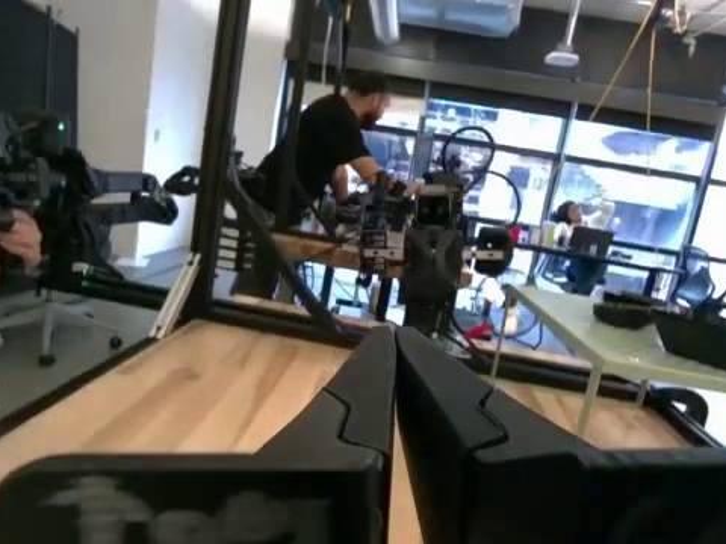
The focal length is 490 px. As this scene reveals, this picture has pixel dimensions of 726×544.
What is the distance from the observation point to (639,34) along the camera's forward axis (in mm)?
4320

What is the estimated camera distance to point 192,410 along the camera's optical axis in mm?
513

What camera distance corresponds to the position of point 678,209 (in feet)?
15.189

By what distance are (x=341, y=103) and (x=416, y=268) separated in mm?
1783

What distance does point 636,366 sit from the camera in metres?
0.407

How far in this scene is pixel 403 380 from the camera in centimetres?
8.8

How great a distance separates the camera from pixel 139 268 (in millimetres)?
4175

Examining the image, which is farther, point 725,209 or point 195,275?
point 725,209

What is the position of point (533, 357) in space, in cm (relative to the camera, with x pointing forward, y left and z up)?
(82.9, -28.6, -14.4)

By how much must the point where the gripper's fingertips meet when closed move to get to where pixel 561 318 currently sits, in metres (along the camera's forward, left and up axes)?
(0.427, -0.207, -0.032)

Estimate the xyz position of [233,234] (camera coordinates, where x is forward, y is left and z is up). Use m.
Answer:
(1.945, 0.514, 0.147)

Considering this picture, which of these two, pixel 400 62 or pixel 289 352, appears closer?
pixel 289 352

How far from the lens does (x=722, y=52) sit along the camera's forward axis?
4.406 meters

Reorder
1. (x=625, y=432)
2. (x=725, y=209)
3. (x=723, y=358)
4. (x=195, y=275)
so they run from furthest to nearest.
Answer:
(x=725, y=209) > (x=195, y=275) > (x=625, y=432) > (x=723, y=358)

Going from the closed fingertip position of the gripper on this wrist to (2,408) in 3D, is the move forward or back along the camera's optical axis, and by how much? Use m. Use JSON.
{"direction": "forward", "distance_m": 0.341}

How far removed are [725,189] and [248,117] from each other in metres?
4.411

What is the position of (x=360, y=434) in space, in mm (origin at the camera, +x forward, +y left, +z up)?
(62, 0, -20)

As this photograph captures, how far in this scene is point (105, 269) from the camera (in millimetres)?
860

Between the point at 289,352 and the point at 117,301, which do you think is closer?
the point at 289,352

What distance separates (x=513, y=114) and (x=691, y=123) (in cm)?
161.2

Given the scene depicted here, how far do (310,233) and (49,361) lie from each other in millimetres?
1453

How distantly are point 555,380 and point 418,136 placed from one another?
4.310m

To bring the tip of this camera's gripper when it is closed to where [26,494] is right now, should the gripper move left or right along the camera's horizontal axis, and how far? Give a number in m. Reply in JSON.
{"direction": "left", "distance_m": 0.034}

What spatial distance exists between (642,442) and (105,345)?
104.21 inches

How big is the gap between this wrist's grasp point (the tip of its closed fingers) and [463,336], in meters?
0.721

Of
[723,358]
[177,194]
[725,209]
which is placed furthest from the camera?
[725,209]

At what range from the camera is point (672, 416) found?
0.694 meters
